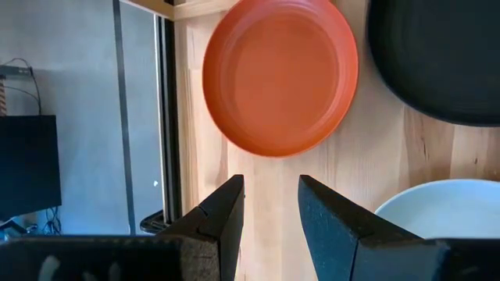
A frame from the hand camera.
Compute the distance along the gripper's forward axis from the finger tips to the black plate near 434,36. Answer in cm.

Something like 17 centimetres.

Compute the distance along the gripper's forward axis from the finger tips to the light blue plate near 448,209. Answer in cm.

Something like 12 centimetres.

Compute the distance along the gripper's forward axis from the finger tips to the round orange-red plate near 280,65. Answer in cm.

Something like 23 centimetres.

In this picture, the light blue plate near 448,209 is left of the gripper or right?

Right, as far as I can tell.

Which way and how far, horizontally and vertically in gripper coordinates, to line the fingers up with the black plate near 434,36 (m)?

Aligning the claw with the black plate near 434,36 in the end effector's frame takes 0.17 metres to the right and 0.07 metres up.

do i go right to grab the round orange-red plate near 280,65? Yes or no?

Yes

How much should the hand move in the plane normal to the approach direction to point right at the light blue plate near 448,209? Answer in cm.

To center the light blue plate near 448,209 on the tool axis, the gripper moves 19 centimetres to the right and 10 centimetres down.

